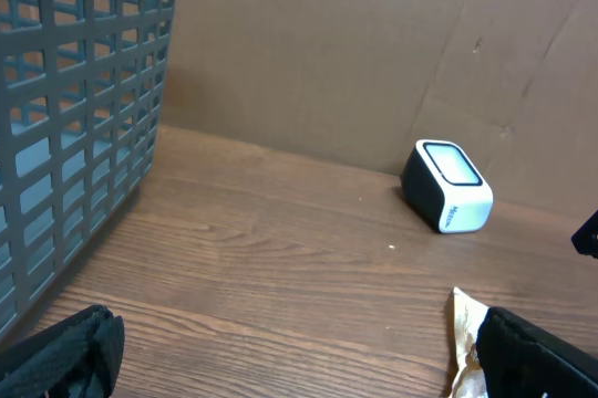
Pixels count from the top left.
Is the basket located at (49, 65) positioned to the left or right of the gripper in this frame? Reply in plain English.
It's left for the basket.
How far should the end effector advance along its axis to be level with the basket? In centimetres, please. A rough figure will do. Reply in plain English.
Roughly 12 cm.
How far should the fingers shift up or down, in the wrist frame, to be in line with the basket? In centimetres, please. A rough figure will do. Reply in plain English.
It's 5 cm up.
